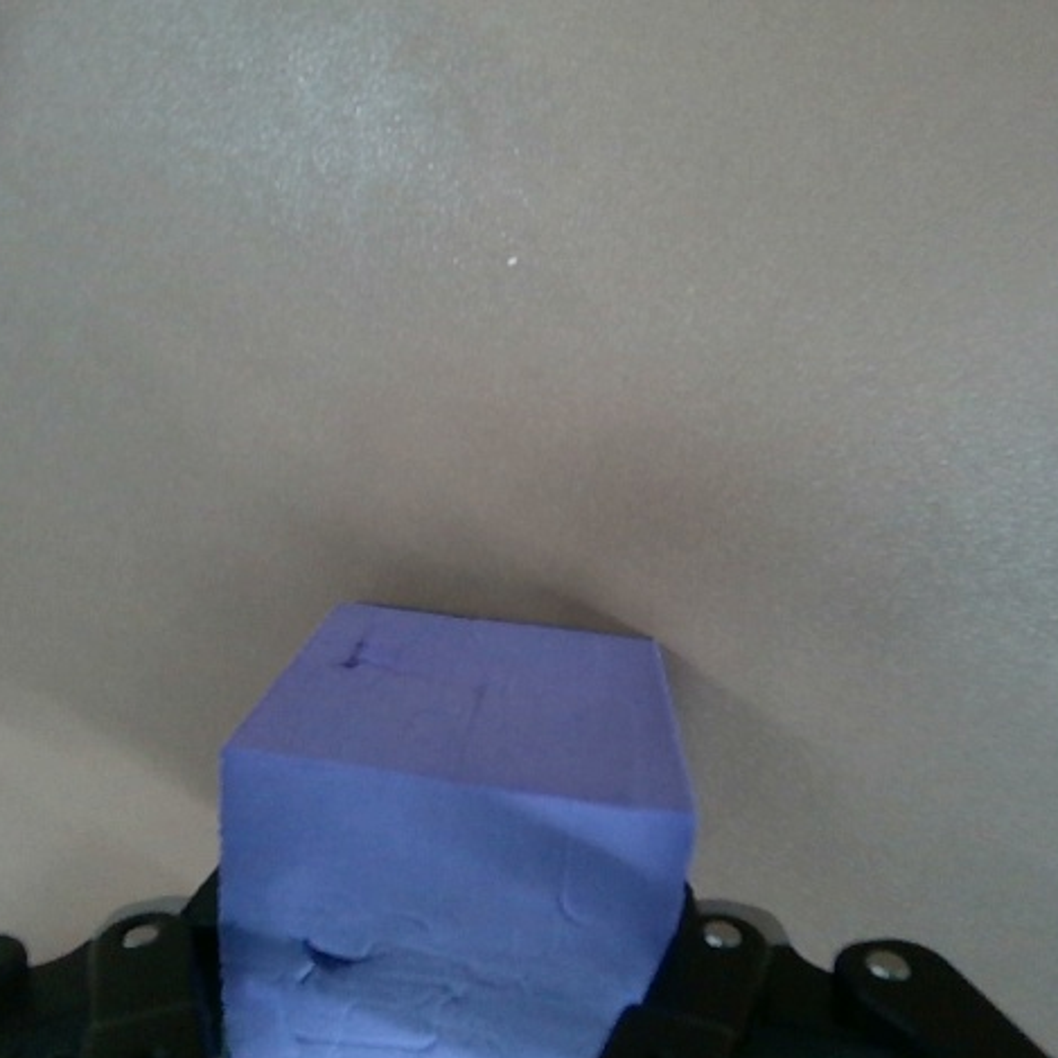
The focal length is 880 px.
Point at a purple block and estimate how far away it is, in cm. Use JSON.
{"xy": [456, 822], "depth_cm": 10.5}
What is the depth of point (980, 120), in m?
0.133
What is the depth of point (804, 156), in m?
0.138
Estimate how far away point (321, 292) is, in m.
0.153
